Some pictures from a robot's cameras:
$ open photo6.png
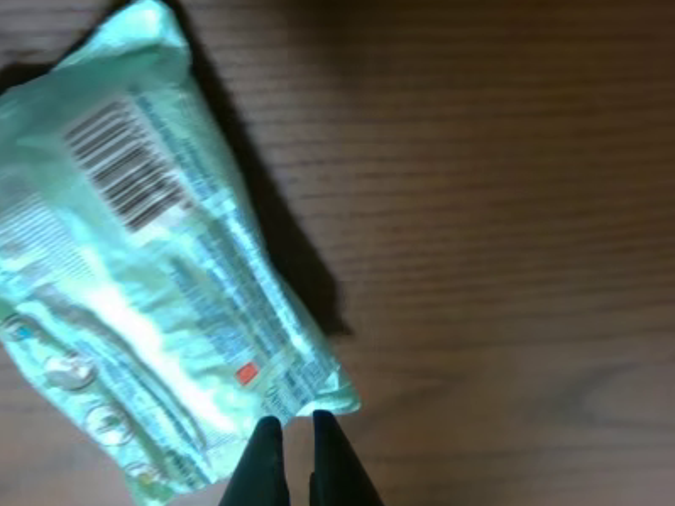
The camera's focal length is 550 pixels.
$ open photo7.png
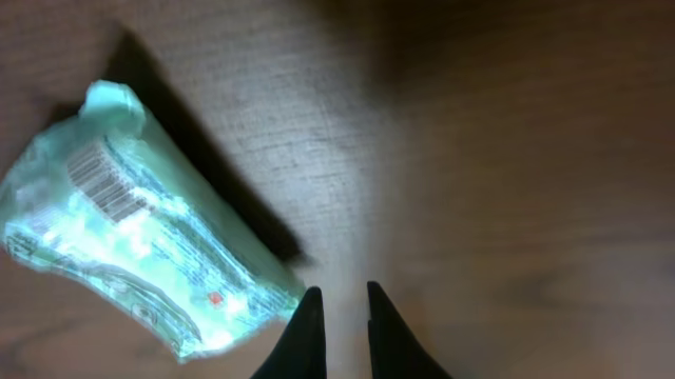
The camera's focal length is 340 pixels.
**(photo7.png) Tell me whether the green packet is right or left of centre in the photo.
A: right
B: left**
B

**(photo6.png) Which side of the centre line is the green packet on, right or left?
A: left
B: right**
A

